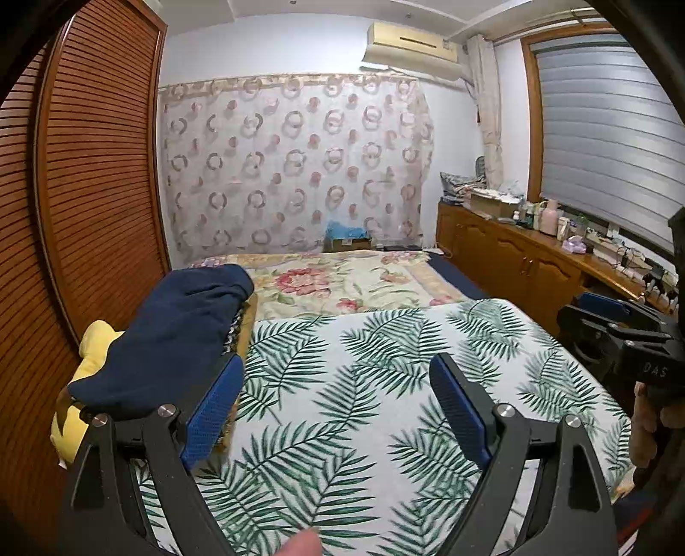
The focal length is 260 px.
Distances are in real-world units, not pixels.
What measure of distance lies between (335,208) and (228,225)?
2.764 ft

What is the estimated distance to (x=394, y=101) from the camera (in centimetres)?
167.1

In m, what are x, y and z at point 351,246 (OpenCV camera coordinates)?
(0.095, -0.304, 1.872)

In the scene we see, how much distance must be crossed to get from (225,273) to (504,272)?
63.63 inches

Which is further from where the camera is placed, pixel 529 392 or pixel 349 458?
pixel 529 392

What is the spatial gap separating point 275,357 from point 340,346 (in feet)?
0.31

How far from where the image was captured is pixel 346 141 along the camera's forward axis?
5.850 feet

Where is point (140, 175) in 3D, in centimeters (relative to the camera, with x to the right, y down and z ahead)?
(-82.3, -47.1, 80.3)

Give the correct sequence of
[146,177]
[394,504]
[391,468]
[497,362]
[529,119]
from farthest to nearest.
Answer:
[529,119] > [146,177] > [497,362] > [391,468] > [394,504]

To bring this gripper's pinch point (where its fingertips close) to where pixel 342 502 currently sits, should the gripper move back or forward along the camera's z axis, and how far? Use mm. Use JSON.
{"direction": "forward", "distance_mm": 45}

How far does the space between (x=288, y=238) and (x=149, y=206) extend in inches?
47.06

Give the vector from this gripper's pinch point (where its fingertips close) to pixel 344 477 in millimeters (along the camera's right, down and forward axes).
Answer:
(6, 140, 69)

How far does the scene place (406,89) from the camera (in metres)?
1.62

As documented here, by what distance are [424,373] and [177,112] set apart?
2.28 m

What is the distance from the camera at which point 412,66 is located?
147.1 centimetres

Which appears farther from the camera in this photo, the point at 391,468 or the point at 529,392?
the point at 529,392

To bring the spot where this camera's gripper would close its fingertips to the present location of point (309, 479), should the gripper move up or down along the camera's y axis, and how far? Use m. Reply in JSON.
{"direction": "down", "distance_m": 0.140}

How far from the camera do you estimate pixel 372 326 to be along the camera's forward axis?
16.62 inches

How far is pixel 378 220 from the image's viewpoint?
2.06 meters

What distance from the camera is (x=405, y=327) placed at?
418 mm

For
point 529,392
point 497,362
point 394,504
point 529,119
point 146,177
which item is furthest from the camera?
point 529,119

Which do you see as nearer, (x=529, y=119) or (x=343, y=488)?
(x=343, y=488)

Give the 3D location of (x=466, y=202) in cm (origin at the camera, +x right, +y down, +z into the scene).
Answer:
(97.4, -65.4, 177.5)

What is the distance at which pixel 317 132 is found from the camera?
5.659ft

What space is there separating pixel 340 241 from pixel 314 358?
1.60 meters

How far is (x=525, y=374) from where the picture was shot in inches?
11.52

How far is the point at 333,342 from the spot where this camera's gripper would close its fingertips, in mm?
257
